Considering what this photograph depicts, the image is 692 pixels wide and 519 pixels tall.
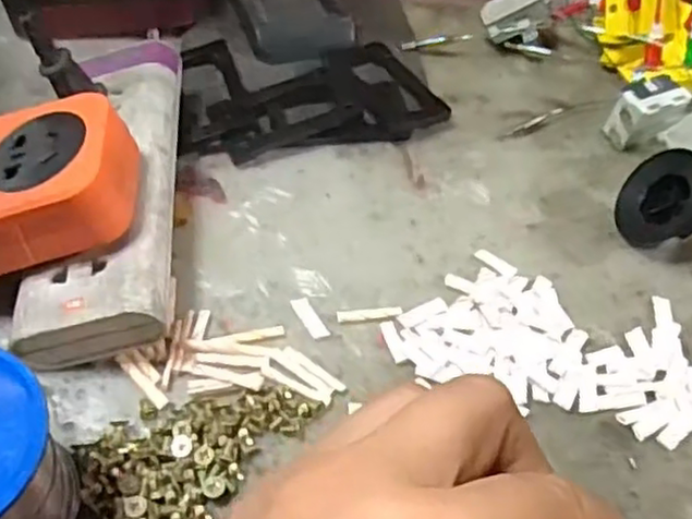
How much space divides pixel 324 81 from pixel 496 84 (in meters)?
0.11

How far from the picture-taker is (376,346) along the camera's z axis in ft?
1.05

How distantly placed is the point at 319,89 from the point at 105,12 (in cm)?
13.6

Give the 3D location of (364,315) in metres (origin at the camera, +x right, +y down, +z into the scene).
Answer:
(0.008, 0.025, 0.330)

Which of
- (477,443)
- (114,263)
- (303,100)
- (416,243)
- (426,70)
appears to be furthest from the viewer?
(426,70)

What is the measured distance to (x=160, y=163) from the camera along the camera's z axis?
330 mm

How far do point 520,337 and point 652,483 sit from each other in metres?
0.07

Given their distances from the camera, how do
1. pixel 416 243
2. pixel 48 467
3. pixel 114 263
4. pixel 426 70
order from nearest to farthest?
pixel 48 467
pixel 114 263
pixel 416 243
pixel 426 70

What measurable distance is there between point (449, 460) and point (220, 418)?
143 mm

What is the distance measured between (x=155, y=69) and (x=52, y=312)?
14.1 cm

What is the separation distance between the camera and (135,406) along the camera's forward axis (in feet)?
0.96

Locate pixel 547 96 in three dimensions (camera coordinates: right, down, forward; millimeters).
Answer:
(117, -95, 440)

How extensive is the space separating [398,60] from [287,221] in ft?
0.46

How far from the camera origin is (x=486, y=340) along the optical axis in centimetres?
31.9

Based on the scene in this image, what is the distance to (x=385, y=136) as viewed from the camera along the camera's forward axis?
407 mm

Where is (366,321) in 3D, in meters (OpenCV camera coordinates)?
(0.009, 0.027, 0.328)

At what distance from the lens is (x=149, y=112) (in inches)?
13.65

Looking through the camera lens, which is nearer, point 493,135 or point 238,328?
point 238,328

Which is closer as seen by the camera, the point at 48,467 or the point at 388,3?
the point at 48,467

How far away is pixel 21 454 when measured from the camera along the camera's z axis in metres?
0.22

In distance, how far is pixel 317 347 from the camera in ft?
1.04

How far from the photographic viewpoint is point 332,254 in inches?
14.00

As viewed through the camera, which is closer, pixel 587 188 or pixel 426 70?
pixel 587 188
